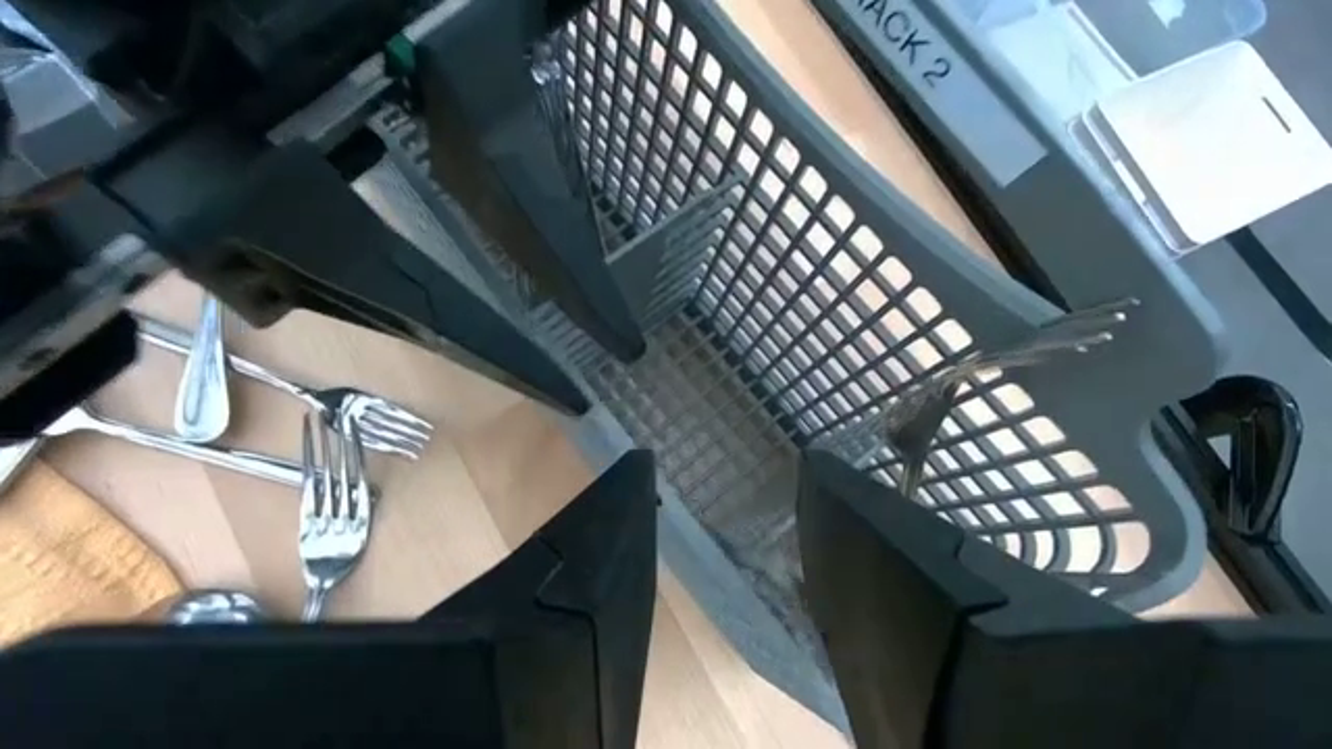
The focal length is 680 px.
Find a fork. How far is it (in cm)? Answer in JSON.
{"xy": [336, 492], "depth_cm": 28.4}
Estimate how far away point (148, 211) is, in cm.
11.5
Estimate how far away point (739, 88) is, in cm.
20.5
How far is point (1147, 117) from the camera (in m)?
1.153
